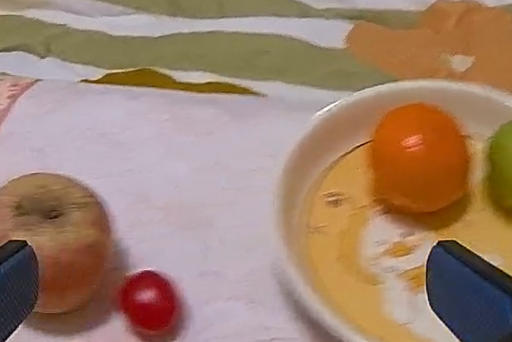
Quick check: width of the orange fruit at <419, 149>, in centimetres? roughly 5.4 cm
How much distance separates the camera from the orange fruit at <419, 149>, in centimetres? roughly 31.8 cm
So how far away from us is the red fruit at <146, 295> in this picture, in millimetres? roughly 293 mm
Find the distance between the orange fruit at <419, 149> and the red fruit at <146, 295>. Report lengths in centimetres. roughly 15.9 cm
